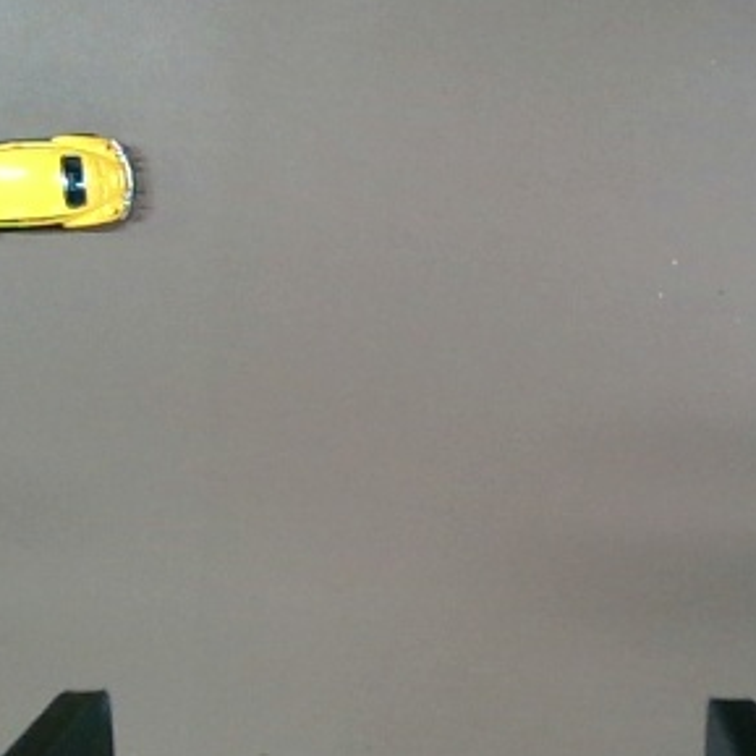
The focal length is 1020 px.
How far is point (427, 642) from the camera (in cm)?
57.6
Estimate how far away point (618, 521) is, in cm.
57.2
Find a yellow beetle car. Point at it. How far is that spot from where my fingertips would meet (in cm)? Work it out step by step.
Where the fingertips would meet: at (418, 720), depth ~ 16.4 cm
Yellow beetle car: at (69, 179), depth ~ 49.7 cm
Forward = object depth - fingertip depth = 49.7 - 16.4 = 33.3 cm
Right of the fingertips ~ -19.4 cm
Down from the fingertips ~ -14.5 cm
Straight-line distance = sqrt(forward**2 + right**2 + down**2) = sqrt(33.3**2 + (-19.4)**2 + (-14.5)**2) = 41.2 cm
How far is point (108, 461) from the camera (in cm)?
55.1
